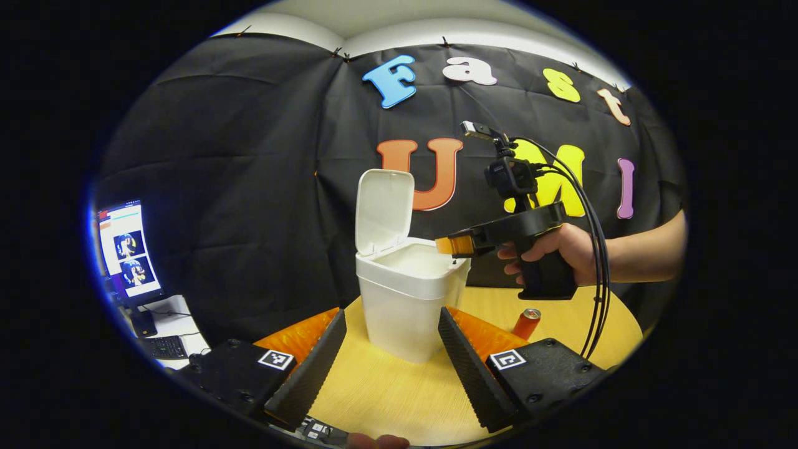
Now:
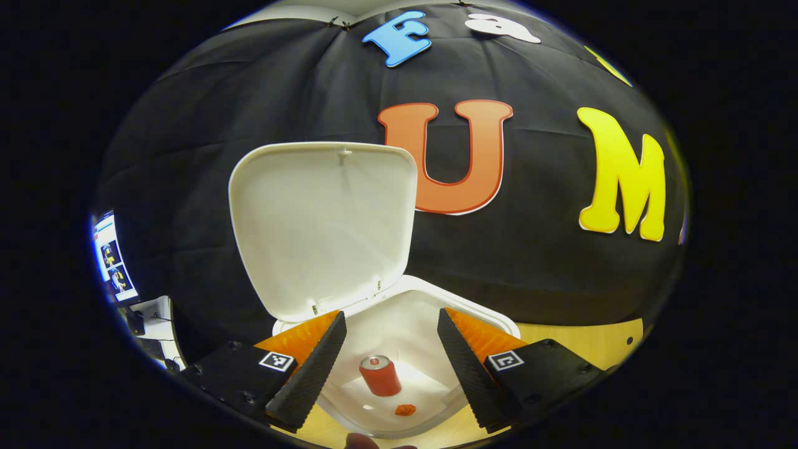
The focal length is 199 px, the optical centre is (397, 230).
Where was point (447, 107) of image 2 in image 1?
[423, 143]
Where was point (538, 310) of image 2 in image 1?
[493, 273]
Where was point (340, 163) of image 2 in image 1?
[389, 180]
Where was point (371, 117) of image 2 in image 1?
[371, 147]
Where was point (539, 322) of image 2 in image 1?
[497, 284]
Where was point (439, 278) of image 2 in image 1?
hidden
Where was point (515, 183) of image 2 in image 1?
[463, 190]
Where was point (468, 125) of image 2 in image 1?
[435, 155]
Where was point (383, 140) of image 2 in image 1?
[380, 163]
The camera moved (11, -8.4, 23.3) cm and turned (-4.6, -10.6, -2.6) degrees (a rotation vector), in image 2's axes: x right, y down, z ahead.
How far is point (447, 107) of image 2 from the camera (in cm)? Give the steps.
In image 1: (423, 143)
Lens distortion: too large to triangulate
Depth by eye ~ 35.4 cm
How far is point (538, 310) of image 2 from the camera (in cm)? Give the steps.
In image 1: (493, 273)
Lens distortion: too large to triangulate
Depth by eye ~ 38.2 cm
